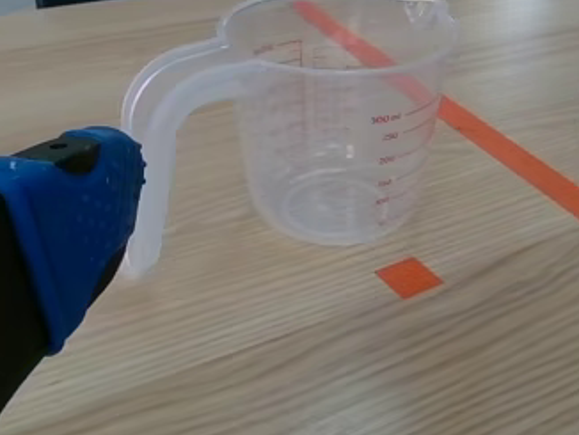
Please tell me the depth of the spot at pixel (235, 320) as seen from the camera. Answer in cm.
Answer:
Somewhere near 26.4 centimeters.
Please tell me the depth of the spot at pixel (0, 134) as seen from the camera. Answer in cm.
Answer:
Somewhere near 38.4 centimeters.
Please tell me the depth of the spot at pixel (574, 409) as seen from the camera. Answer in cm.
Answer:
Somewhere near 22.5 centimeters.
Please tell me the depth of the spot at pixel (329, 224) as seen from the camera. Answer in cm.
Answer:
Somewhere near 29.0 centimeters.
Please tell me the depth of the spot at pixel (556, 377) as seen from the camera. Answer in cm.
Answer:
Somewhere near 23.5 centimeters.
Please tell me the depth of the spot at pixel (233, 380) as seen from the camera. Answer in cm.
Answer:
Somewhere near 24.1 centimeters.
